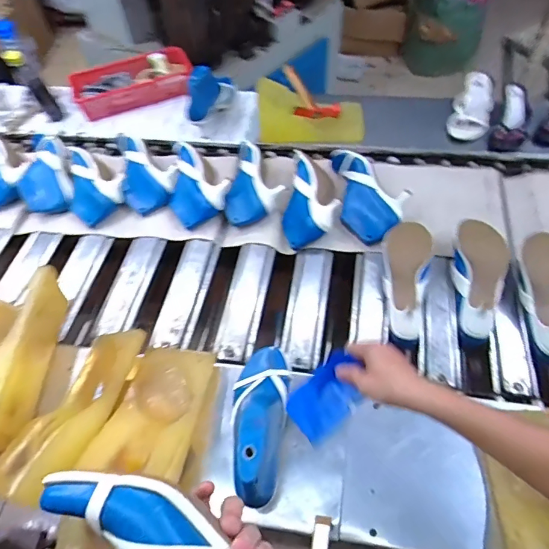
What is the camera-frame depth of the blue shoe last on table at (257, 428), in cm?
68.4
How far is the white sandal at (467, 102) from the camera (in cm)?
112.1
